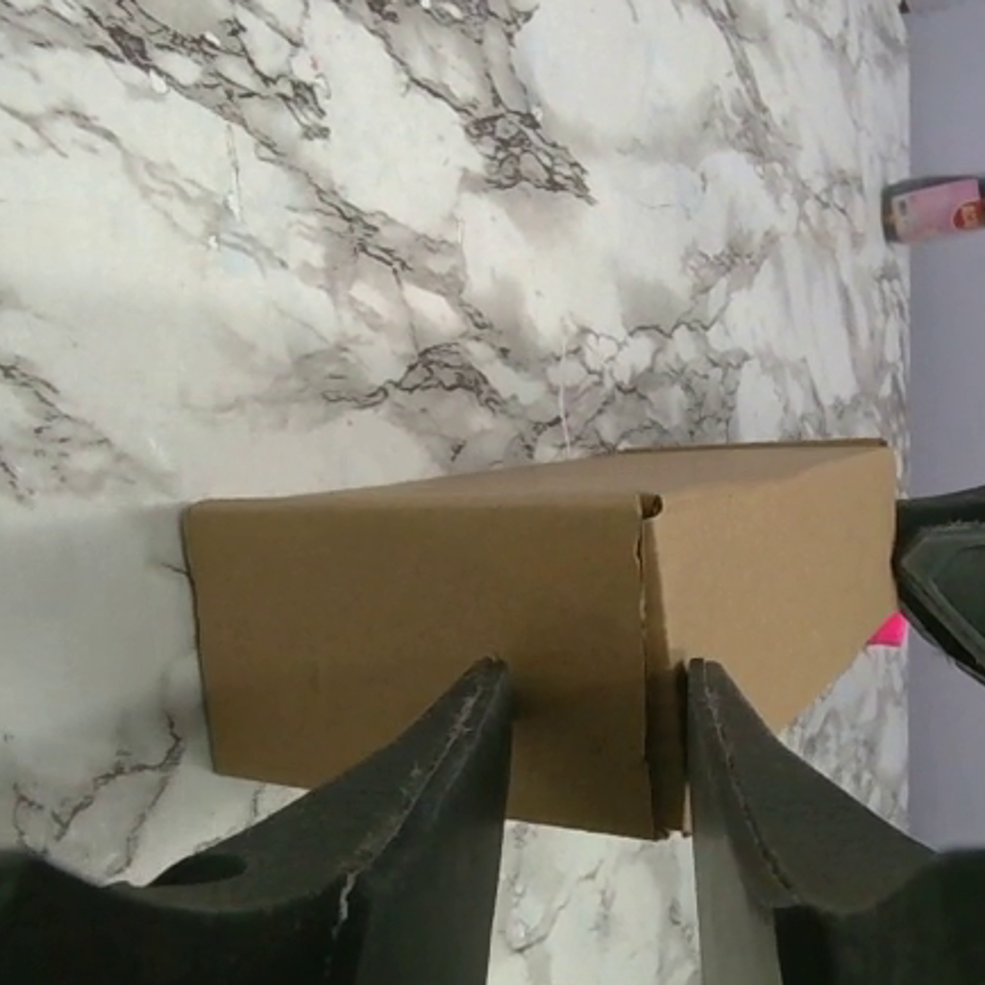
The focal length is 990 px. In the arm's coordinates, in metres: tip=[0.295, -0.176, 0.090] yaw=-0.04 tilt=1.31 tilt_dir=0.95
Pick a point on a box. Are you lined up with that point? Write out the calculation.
Box: pixel (616, 566)
Spot straight below the gripper: (588, 680)
Error right in the picture ≈ -0.008 m, ignoring height (the point only appears right of the landing spot because of the viewpoint)
Error up in the picture ≈ 0.017 m
Picture right, in the arm's axes = (cos(yaw), sin(yaw)) = (cos(-0.04), sin(-0.04)) = (0.999, -0.040)
Picture up, in the arm's axes = (-sin(yaw), cos(yaw)) = (0.040, 0.999)
Move = error right × picture right + error up × picture up = -0.008 × (0.999, -0.040) + 0.017 × (0.040, 0.999) = (-0.007, 0.017) m
Target = tip + move = (0.295, -0.176) + (-0.007, 0.017) = (0.288, -0.159) m
Length of the move = √((-0.007)² + 0.017²) = 0.018 m
Lined up (within 0.02 m)? 0.018 < 0.02, so yes
